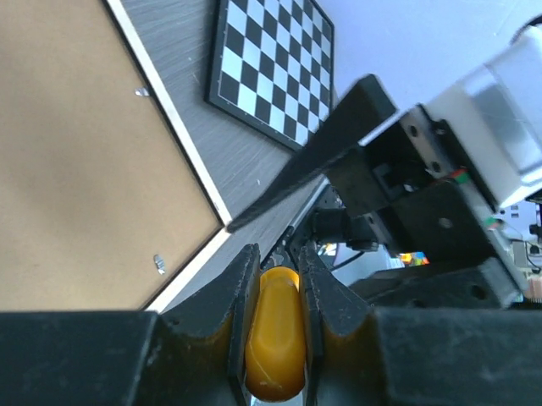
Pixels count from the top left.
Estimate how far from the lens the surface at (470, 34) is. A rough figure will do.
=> 26 inches
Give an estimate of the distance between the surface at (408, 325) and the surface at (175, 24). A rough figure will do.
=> 19 inches
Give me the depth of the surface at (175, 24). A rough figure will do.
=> 17 inches
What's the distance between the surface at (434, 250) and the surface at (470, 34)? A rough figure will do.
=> 25 inches
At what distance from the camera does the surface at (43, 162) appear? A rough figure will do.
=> 12 inches
